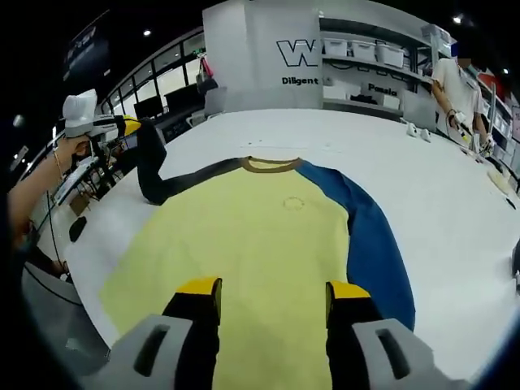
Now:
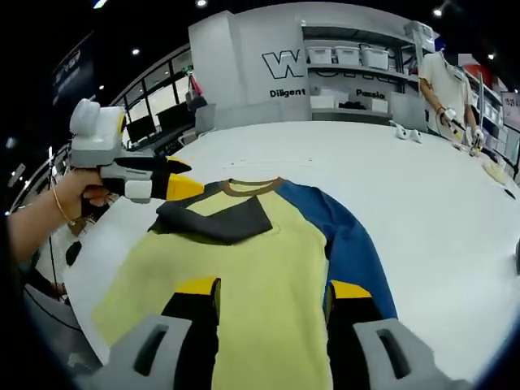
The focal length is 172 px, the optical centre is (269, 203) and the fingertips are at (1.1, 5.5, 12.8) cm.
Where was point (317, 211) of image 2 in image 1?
[338, 190]
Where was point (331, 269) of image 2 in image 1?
[352, 245]
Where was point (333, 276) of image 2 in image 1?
[353, 253]
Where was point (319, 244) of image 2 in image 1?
[342, 219]
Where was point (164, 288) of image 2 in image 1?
[177, 263]
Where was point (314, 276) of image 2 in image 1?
[337, 250]
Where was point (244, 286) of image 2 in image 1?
[266, 259]
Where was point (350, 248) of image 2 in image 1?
[369, 227]
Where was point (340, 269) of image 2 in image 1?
[360, 246]
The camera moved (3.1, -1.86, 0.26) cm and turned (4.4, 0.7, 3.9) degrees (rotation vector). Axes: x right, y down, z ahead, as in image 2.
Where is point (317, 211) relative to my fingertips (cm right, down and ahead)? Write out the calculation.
Match in image 1: (338, 190)
Lens distortion: too large to triangulate
Depth by eye ~ 26.8 cm
Right of the camera = (x - centre x) * depth / focal length = (317 - 269) * 26.8 / 172 = 7.5 cm
Down from the camera = (y - centre y) * depth / focal length = (211 - 203) * 26.8 / 172 = 1.2 cm
Offset = (right, down, depth) - fingertips = (7.5, 1.2, 26.8) - (1.1, 5.5, 12.8) = (6.4, -4.3, 14.0) cm
Between the fingers? no
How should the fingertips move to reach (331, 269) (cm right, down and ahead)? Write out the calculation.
Match in image 1: (352, 245)
Lens distortion: too large to triangulate
Depth by eye ~ 18.2 cm
Right of the camera ~ 7.2 cm
Down from the camera ~ 7.7 cm
Offset = (right, down, depth) - fingertips = (7.2, 7.7, 18.2) - (1.1, 5.5, 12.8) = (6.1, 2.2, 5.4) cm
Between the fingers? no
